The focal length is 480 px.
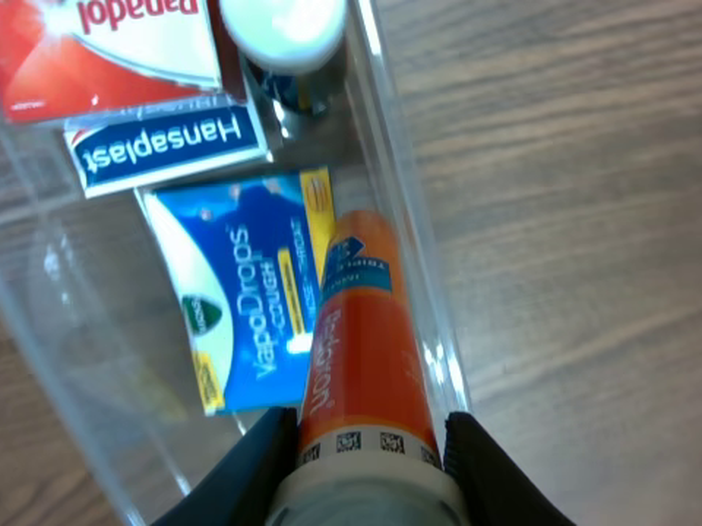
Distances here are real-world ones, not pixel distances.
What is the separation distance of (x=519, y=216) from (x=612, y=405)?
0.455ft

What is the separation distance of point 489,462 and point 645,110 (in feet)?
0.752

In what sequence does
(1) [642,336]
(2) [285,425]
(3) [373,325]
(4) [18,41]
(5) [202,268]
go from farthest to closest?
(1) [642,336]
(5) [202,268]
(4) [18,41]
(3) [373,325]
(2) [285,425]

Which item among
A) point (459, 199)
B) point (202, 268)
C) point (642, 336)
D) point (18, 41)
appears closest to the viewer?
point (18, 41)

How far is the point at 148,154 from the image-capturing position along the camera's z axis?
0.616ft

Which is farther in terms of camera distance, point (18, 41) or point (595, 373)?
point (595, 373)

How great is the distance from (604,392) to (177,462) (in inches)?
10.34

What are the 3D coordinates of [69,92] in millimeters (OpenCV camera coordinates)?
(-89, -54, 153)

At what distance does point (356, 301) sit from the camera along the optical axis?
0.119 meters

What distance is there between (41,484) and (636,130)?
0.393m

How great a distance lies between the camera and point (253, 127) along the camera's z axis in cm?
18.6

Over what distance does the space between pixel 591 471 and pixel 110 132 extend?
33.1 cm

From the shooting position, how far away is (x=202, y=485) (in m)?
0.064

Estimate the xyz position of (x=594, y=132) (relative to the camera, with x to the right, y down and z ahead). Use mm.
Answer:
(122, -66, 232)

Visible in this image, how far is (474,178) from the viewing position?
23.9cm

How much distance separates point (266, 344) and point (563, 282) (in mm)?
163

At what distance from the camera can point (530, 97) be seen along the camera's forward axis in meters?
0.226

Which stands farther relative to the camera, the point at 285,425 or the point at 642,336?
the point at 642,336

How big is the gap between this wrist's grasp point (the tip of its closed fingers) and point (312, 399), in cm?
1.2

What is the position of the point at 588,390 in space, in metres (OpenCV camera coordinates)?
(0.144, 0.077, 0.280)

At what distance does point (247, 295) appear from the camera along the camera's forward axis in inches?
8.66

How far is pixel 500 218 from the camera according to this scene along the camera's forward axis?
24.5cm

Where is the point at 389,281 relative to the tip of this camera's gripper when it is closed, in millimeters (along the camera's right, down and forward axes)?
(8, -29, 37)

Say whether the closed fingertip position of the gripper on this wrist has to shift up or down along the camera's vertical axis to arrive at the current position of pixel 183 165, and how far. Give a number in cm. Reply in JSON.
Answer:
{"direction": "up", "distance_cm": 7.2}

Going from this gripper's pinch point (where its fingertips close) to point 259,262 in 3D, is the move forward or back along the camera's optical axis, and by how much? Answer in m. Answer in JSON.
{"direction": "forward", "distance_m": 0.120}

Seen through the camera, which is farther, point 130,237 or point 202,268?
point 130,237

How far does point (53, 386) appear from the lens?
27.1 centimetres
